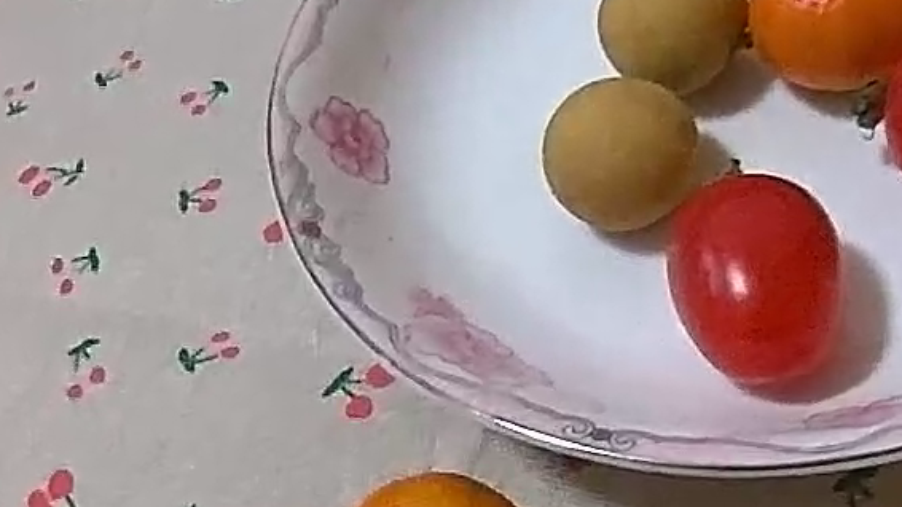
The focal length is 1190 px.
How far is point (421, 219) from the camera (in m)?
0.22
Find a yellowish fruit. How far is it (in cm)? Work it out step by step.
Location: (625, 139)
Edges: (542, 155), (698, 155)
Apparent span = 698 - 542 = 156 px
Physical span: about 2.8 cm
Depth = focal length * physical span / apparent span = 1190 * 2.8 / 156 = 21.4 cm
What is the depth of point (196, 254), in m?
0.25
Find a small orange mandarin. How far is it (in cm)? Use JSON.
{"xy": [837, 18], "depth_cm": 20.4}
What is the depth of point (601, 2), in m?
0.22
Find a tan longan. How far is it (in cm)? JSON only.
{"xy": [670, 24], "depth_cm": 21.3}
